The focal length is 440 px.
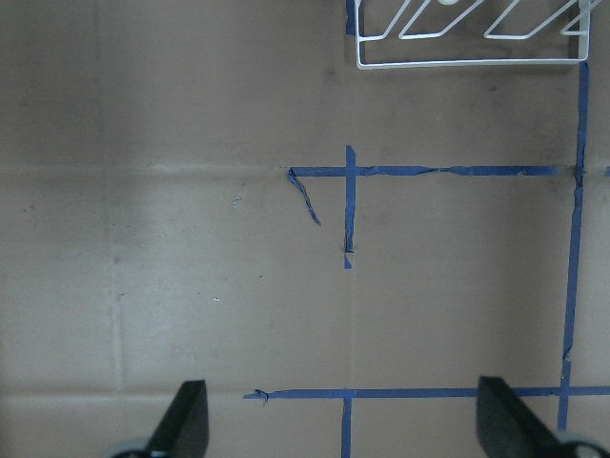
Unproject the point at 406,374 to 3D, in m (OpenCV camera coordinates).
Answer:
(0.109, 0.159, 0.485)

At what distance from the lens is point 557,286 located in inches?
18.75

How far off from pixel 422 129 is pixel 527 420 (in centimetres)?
37.8

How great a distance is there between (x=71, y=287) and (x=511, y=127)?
489mm

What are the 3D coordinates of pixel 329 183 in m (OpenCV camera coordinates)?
(0.023, -0.047, 0.461)

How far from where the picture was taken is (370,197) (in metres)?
0.463

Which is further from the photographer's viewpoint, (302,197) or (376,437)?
(376,437)

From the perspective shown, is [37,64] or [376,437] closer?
[37,64]

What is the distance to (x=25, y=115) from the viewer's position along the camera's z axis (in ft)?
1.472

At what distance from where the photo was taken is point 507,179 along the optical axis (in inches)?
18.23

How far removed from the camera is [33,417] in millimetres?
485

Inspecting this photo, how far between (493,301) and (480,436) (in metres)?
0.364

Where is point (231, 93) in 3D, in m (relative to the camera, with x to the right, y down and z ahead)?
(-0.077, -0.137, 0.450)

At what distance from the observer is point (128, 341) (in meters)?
0.477

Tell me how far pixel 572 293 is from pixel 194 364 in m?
0.415

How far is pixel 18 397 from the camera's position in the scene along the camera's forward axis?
482 millimetres

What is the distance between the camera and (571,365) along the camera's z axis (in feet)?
1.594

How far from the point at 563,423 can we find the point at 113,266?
1.716ft

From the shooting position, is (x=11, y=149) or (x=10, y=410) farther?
(x=10, y=410)

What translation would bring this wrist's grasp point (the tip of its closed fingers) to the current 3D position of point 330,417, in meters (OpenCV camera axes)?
(0.014, 0.150, 0.329)

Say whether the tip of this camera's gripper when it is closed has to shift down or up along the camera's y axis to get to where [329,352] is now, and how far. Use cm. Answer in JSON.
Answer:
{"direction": "down", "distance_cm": 7.6}

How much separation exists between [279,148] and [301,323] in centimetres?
18.7

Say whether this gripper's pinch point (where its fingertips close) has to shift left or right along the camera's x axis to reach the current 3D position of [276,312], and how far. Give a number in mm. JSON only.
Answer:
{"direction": "left", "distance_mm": 44}

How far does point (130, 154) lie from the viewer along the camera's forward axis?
17.89 inches

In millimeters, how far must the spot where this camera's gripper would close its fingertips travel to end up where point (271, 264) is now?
314
